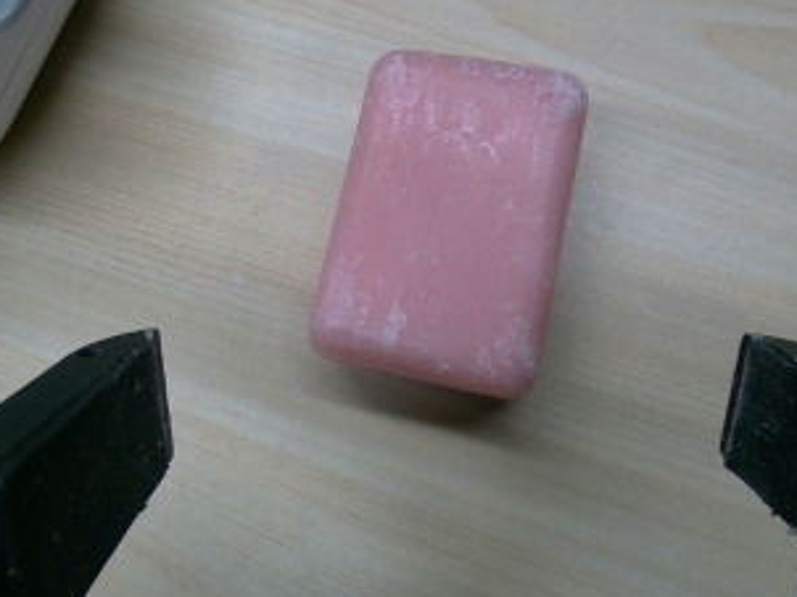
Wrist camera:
In reality, the pink soap bar at (449, 220) is 5 centimetres wide.
The estimate for the length of the pink soap bar at (449, 220) is 8 centimetres.
